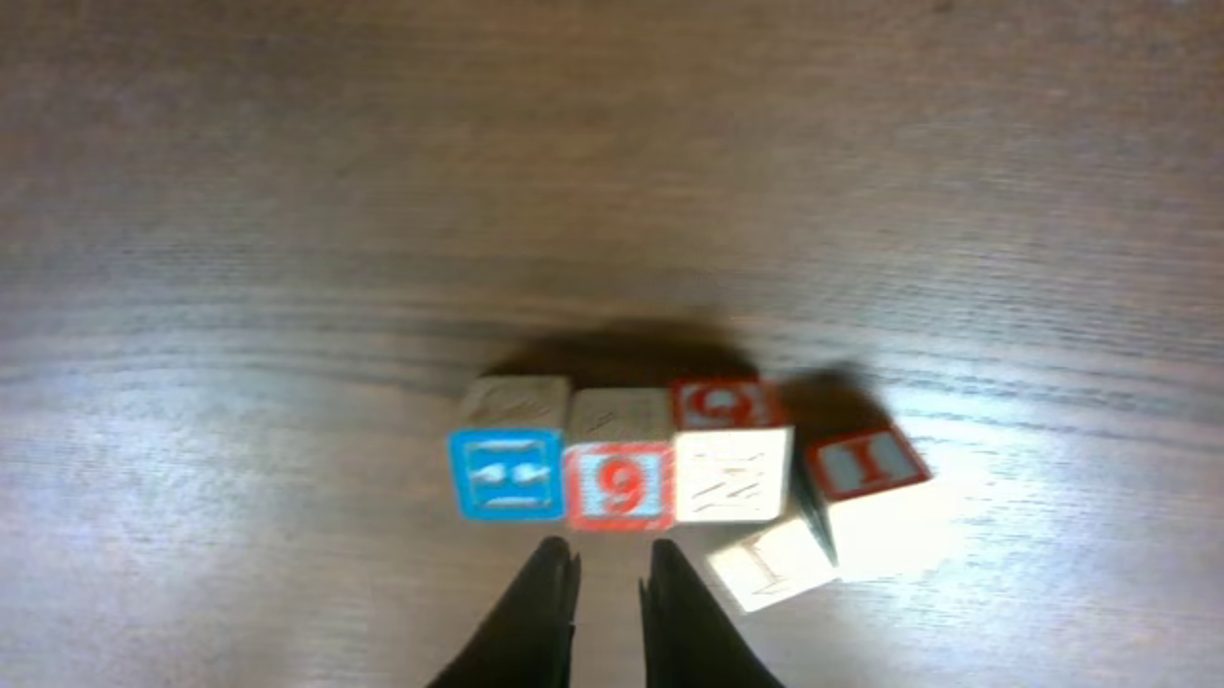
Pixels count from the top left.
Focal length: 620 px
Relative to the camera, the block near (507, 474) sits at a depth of 17 cm.
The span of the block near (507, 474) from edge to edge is 3 cm.
